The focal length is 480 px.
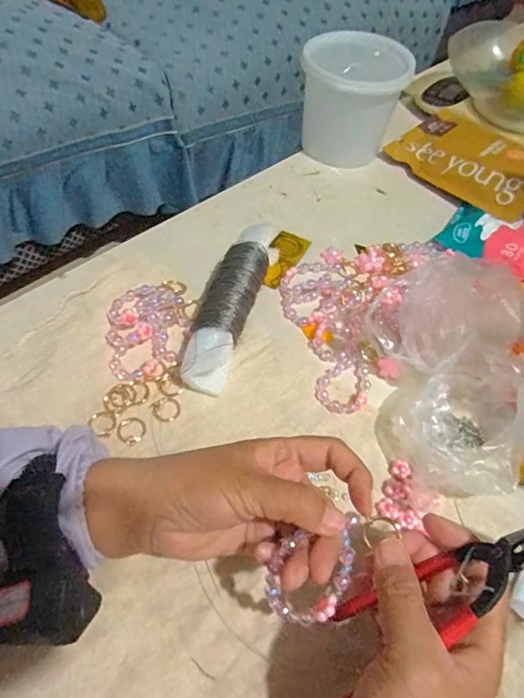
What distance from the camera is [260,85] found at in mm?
1062

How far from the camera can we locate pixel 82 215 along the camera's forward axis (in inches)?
40.49

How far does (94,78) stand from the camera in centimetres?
89.1

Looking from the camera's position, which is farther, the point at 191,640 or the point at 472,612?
the point at 191,640

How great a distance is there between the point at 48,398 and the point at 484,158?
0.55 metres

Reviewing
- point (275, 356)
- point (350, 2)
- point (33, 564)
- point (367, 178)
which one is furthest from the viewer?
point (350, 2)

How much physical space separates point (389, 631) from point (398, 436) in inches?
7.33

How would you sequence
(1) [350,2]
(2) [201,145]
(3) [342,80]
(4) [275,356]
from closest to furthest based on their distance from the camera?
(4) [275,356] → (3) [342,80] → (2) [201,145] → (1) [350,2]

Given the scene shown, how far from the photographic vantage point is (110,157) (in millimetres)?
961

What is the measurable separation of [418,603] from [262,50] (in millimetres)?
1101

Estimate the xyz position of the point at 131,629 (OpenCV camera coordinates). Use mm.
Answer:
(-84, 180, 307)

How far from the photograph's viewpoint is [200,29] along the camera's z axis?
102.1 cm

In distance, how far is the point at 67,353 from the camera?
16.37 inches

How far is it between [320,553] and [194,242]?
351 millimetres

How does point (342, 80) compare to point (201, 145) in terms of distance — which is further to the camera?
point (201, 145)

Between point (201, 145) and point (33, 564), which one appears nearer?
point (33, 564)

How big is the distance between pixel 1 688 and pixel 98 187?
91.3cm

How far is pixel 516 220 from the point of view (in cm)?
55.7

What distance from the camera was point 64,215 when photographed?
100.4 centimetres

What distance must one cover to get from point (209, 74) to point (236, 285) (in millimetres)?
747

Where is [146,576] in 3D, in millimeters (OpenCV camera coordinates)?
(-79, 156, 328)

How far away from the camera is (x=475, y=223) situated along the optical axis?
0.53m

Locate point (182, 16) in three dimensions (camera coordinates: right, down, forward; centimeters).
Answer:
(-17.3, -72.4, 104.2)
